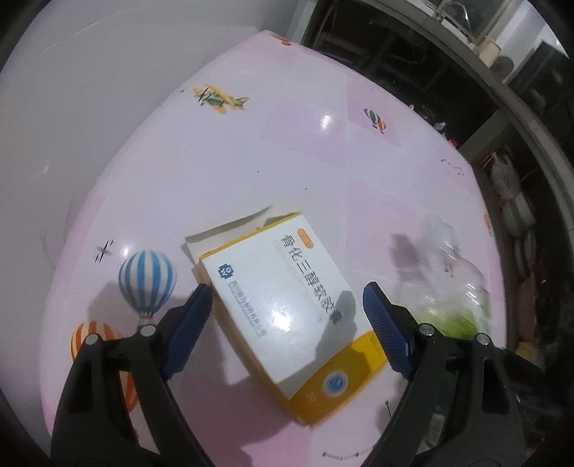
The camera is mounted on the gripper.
1. I want to know how far the spot at x=470, y=204 is from the camera. Measure in mm. Roughly is fine. Answer in JSON.
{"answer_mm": 288}
2. Estimate depth: the pink bench seen at x=323, y=151. Measure in mm. Roughly is fine. Answer in JSON.
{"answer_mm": 208}
